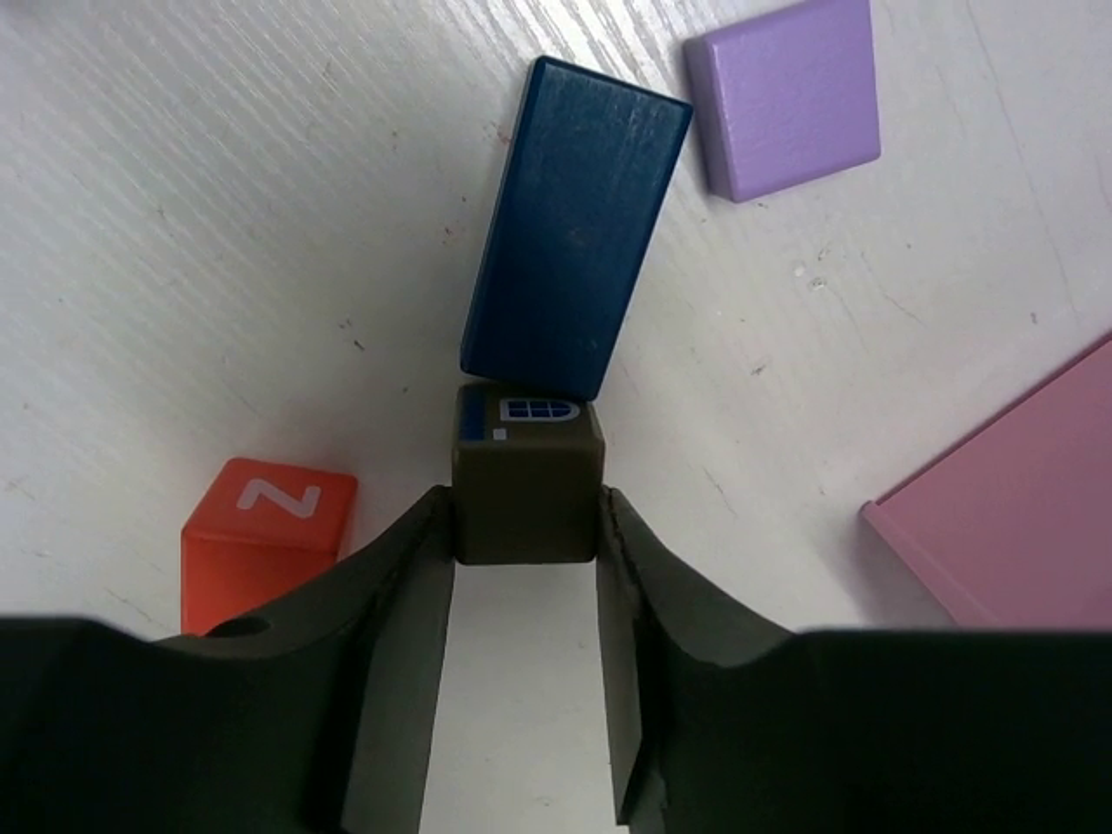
Operator: Horizontally in the photo, is the path from the blue block at x=596, y=139 to the purple cube at x=782, y=79 to the right or to the left?
Robot: Right.
Operator: If the fingers spread to 6.8 cm, is the dark block at x=530, y=450 narrow enough for them?
Robot: Yes.
Operator: In terms of width, is the blue block at x=596, y=139 smaller than 7 cm?
Robot: Yes.
